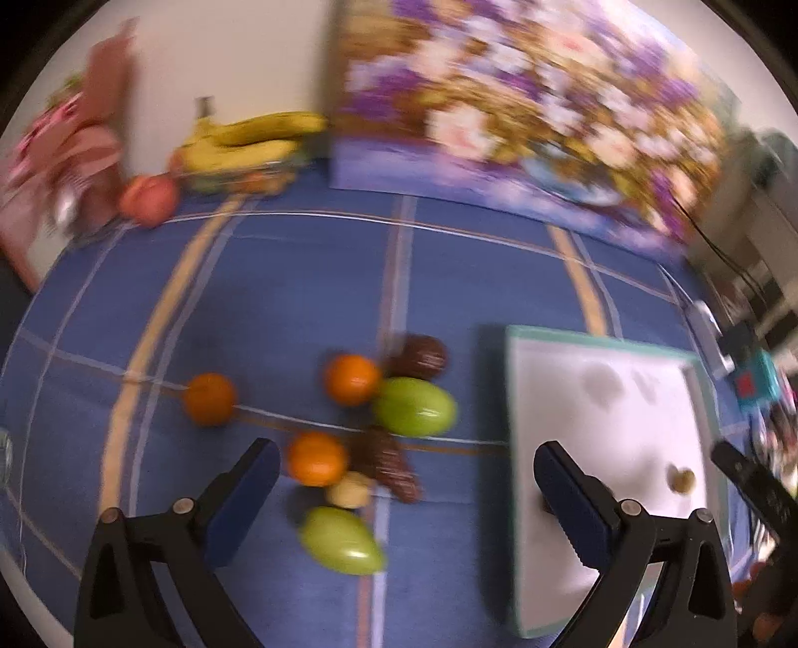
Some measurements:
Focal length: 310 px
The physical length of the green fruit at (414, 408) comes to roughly 5.2 cm.
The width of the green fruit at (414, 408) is 3.6 cm.
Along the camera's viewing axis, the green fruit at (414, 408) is 18.4 cm out.
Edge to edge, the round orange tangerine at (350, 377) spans 3.6 cm.
